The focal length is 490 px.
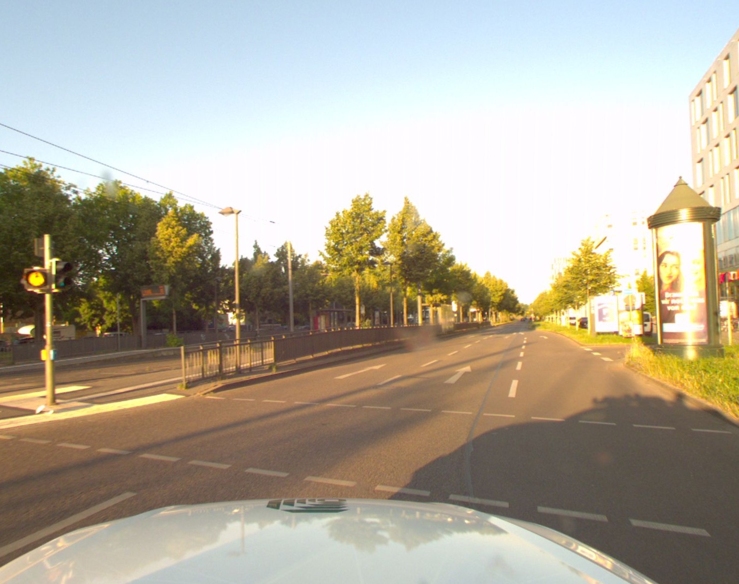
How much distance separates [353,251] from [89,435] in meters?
17.7

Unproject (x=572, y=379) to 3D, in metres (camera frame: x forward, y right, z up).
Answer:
(13.59, 5.17, -2.28)

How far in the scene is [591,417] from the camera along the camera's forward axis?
27.2 ft

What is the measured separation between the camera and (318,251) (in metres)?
24.2

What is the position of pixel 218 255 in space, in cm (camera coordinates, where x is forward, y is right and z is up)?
(4999, -1625, 384)

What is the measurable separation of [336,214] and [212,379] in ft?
47.5

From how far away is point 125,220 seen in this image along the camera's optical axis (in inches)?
1789

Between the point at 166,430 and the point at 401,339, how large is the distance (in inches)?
933

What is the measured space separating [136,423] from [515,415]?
6.05 meters

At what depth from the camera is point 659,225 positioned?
51.5 feet

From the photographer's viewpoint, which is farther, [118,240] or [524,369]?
[118,240]

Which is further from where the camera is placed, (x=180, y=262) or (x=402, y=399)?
(x=180, y=262)

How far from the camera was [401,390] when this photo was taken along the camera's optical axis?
11.1m

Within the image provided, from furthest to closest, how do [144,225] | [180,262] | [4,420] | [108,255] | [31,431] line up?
[108,255], [144,225], [180,262], [4,420], [31,431]

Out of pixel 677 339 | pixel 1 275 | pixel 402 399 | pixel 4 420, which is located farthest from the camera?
pixel 1 275

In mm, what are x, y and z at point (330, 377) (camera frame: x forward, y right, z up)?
(13556, -1169, -2366)

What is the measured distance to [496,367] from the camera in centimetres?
1680

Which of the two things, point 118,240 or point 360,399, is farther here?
point 118,240

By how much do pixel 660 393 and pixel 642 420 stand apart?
358 centimetres

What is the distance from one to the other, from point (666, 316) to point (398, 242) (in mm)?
18600

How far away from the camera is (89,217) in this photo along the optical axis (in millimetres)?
41711

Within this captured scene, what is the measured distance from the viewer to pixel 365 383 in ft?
40.4

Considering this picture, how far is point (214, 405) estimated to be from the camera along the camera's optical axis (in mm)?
8912
